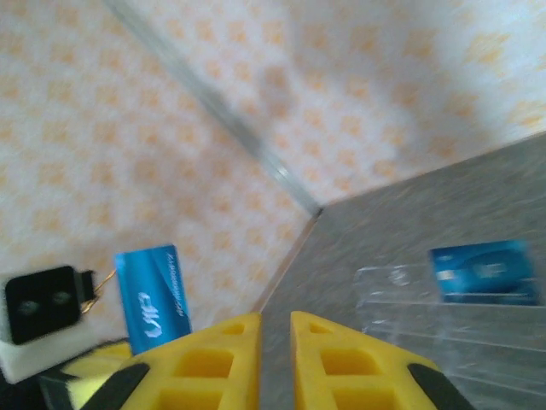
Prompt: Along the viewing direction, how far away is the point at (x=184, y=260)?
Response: 787 mm.

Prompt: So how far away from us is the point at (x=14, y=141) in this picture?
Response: 660 mm.

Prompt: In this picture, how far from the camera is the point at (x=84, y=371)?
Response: 173 mm.

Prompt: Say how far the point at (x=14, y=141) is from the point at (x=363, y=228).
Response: 729 mm.

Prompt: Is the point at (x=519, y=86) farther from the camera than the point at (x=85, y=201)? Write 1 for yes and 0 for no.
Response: 0

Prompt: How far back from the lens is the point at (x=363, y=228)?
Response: 696 mm.

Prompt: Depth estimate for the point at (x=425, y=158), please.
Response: 669 mm.

